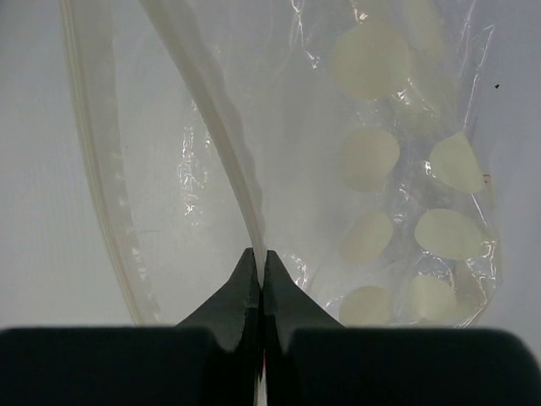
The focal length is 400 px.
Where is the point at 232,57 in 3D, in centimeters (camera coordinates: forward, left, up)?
(27.5, 2.7, 10.1)

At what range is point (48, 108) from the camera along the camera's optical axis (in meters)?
0.295

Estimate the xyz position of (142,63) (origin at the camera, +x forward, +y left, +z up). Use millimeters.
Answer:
(283, 92, 100)

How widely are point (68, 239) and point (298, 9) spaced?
24.9 centimetres

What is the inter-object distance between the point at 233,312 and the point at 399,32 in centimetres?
24.4

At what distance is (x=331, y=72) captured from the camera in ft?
0.896

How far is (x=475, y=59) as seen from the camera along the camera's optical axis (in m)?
0.264

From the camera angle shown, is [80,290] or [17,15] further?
[80,290]

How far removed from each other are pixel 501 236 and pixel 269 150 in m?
0.181

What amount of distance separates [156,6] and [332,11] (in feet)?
0.391

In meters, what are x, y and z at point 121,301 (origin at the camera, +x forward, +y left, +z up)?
(0.334, 0.127, -0.083)

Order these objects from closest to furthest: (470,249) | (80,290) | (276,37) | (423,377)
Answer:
(423,377)
(276,37)
(470,249)
(80,290)

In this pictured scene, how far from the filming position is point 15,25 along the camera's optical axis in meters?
0.281

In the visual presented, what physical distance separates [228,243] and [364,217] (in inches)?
4.21

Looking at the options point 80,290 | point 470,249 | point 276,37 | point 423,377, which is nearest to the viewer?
point 423,377

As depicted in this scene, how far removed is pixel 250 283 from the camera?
0.353 ft

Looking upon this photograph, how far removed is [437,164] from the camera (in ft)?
0.946

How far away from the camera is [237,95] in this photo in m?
0.281

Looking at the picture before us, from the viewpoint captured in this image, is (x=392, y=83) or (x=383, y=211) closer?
(x=392, y=83)

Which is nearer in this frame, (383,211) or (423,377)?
(423,377)

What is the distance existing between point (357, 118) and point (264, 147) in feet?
0.225

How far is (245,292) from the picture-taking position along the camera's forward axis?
100 mm

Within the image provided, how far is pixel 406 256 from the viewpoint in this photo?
31.0 cm
